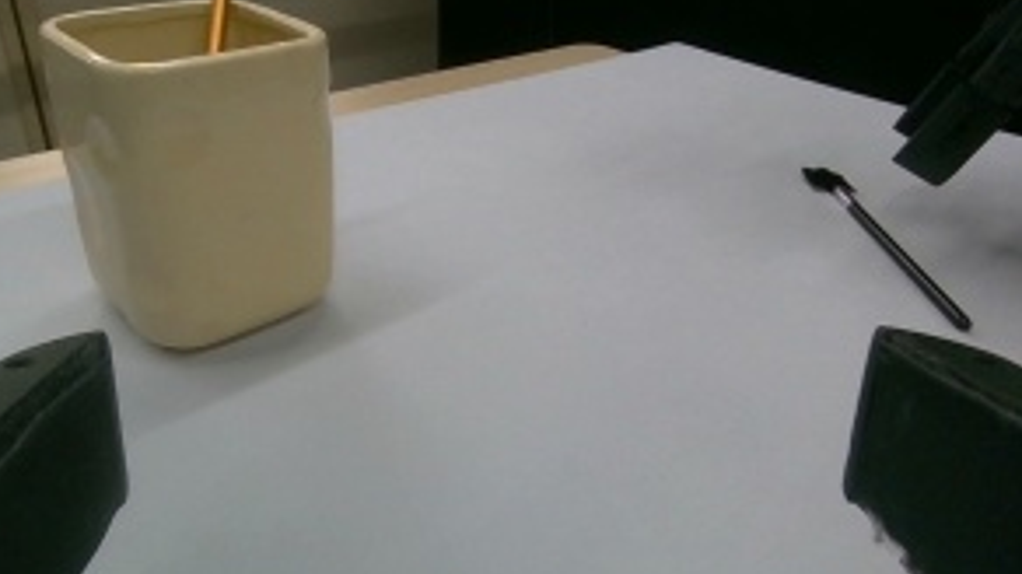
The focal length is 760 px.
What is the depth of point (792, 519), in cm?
23.0
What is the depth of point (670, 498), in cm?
23.6
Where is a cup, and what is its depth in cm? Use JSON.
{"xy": [190, 127], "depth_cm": 23.9}
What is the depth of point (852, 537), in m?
0.225
